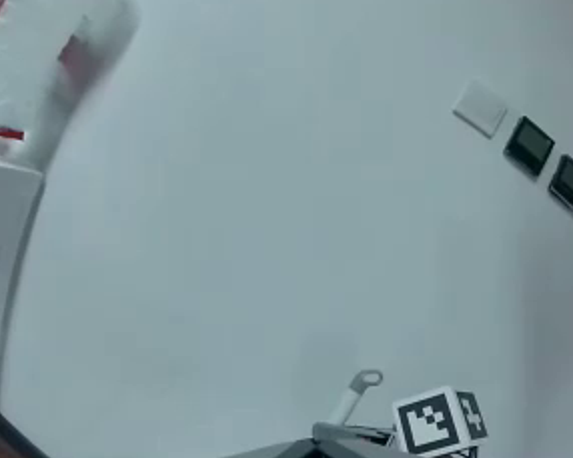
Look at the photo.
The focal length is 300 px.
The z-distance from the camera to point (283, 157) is 547 millimetres.
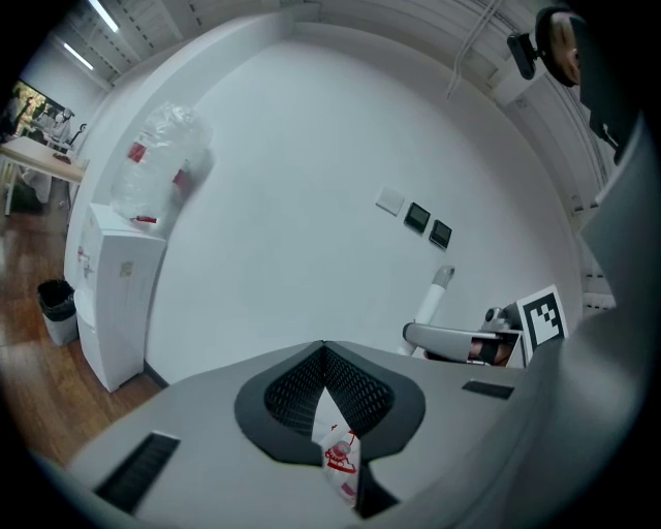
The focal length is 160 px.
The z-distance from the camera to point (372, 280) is 519 millimetres.
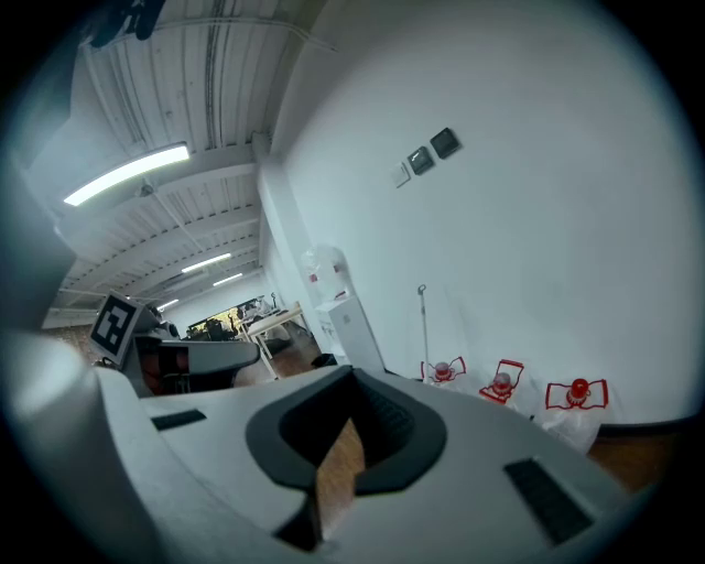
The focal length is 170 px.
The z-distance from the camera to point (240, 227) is 3697 millimetres.
